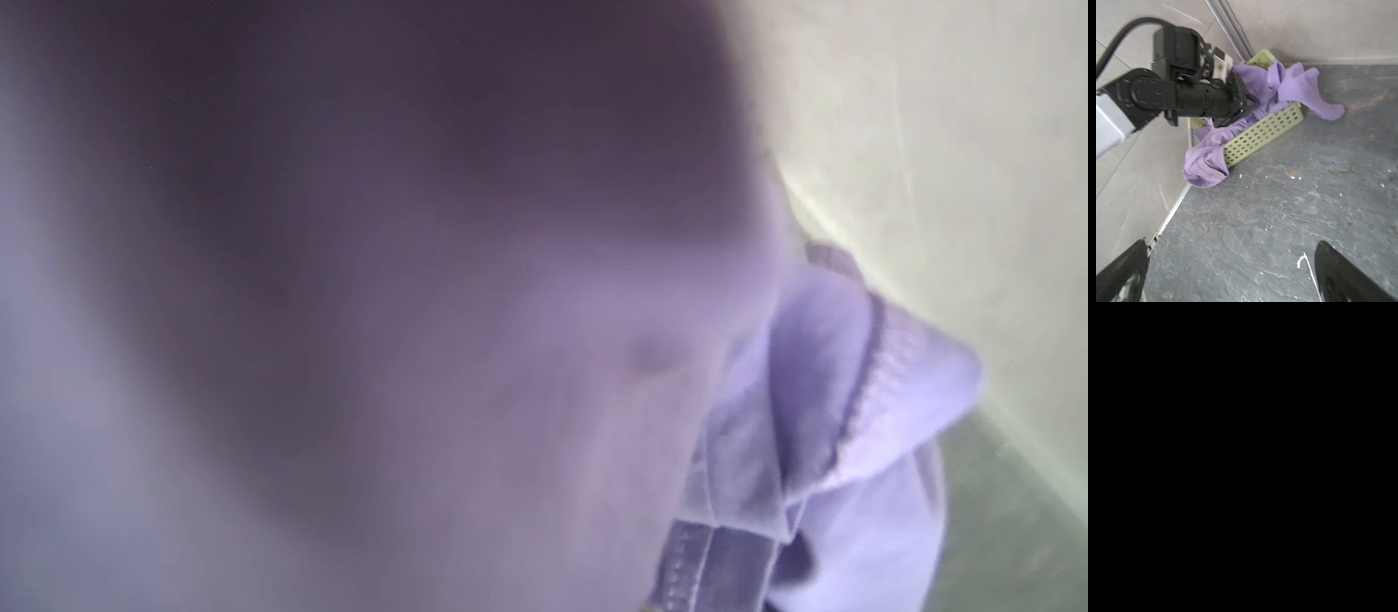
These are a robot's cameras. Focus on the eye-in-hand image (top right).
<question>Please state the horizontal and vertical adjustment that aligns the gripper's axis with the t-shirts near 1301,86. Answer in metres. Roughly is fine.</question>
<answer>Right: 0.13 m / up: 0.05 m.</answer>
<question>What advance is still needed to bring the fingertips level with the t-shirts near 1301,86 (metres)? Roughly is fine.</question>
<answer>0.27 m.</answer>
